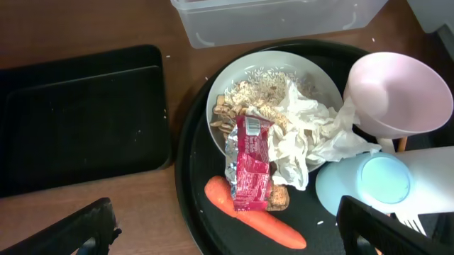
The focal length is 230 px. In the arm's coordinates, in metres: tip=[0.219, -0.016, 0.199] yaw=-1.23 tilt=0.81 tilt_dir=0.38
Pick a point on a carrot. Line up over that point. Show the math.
Carrot: at (255, 218)
Going straight down, the gripper lands at: (233, 212)
Gap right in the image ≈ 0.025 m
Gap up in the image ≈ -0.007 m
Image right, in the arm's axes = (cos(yaw), sin(yaw)) = (cos(-1.23), sin(-1.23)) = (0.334, -0.942)
Image up, in the arm's axes = (-sin(yaw), cos(yaw)) = (0.942, 0.334)
Move = gap right × image right + gap up × image up = 0.025 × (0.334, -0.942) + (-0.007) × (0.942, 0.334) = (0.002, -0.026) m
Target = tip + move = (0.219, -0.016) + (0.002, -0.026) = (0.221, -0.042) m
Distance to move = √(0.002² + (-0.026)²) = 0.026 m
Lined up to begin with (within 0.02 m)? 0.026 ≥ 0.02, so no
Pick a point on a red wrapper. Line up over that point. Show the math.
Red wrapper: at (250, 162)
Going straight down, the gripper lands at: (233, 212)
Gap right in the image ≈ 0.018 m
Gap up in the image ≈ 0.050 m
Image right, in the arm's axes = (cos(yaw), sin(yaw)) = (cos(-1.23), sin(-1.23)) = (0.334, -0.942)
Image up, in the arm's axes = (-sin(yaw), cos(yaw)) = (0.942, 0.334)
Move = gap right × image right + gap up × image up = 0.018 × (0.334, -0.942) + 0.050 × (0.942, 0.334) = (0.053, 0.000) m
Target = tip + move = (0.219, -0.016) + (0.053, 0.000) = (0.272, -0.016) m
Distance to move = √(0.053² + 0.000²) = 0.053 m
Lined up to begin with (within 0.02 m)? 0.053 ≥ 0.02, so no
